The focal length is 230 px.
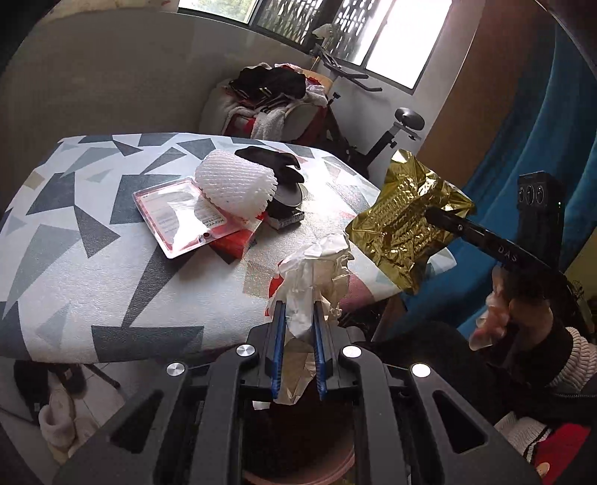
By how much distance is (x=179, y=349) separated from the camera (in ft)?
0.59

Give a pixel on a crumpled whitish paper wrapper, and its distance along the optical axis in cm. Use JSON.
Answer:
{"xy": [317, 269], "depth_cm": 13.4}

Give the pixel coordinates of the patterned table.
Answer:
[93, 261]

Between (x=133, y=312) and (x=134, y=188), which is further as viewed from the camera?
(x=134, y=188)

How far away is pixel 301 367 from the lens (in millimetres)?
117

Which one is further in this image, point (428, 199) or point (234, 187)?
point (234, 187)

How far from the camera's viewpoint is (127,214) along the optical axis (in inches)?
10.20

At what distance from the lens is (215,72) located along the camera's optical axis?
98.8 centimetres

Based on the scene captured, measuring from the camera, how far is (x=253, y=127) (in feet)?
3.33

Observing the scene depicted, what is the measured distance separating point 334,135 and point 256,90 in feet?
2.09

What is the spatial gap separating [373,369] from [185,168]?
17.99 inches

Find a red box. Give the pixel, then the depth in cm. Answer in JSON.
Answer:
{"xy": [235, 243], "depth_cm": 26.5}

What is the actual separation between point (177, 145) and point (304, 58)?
161.6 centimetres

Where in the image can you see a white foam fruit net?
(235,187)

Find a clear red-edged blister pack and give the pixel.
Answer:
[179, 216]

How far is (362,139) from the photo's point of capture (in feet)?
5.14

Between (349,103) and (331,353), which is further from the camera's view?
(349,103)

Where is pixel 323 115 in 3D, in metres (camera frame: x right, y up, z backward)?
(0.155, 0.776, -1.185)

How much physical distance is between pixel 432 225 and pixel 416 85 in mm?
1701

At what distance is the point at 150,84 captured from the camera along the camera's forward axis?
745mm

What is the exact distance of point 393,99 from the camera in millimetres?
1309

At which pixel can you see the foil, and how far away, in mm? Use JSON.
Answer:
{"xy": [407, 220], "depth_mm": 227}

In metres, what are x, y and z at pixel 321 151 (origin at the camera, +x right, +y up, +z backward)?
(0.087, 0.347, -0.771)
